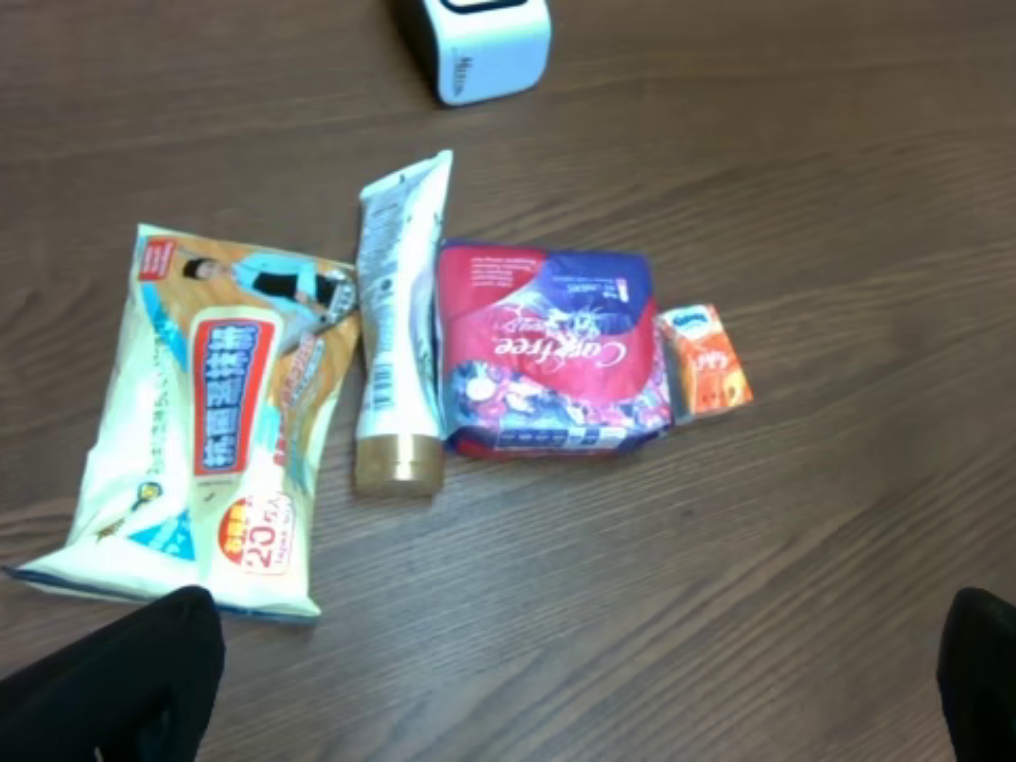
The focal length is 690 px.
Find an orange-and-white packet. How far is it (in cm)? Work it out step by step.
Pixel: (710, 390)
Endpoints: (686, 308), (715, 414)
Apparent size = sqrt((715 - 686)^2 + (414 - 308)^2) = 110 px
True size: about 7.4 cm
Depth = focal length * true size / apparent size = 690 * 7.4 / 110 = 46.4 cm
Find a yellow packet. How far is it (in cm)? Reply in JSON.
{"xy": [240, 327], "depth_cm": 36.2}
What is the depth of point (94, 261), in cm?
39.7
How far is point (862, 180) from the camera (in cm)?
60.3
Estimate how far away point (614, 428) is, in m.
0.390
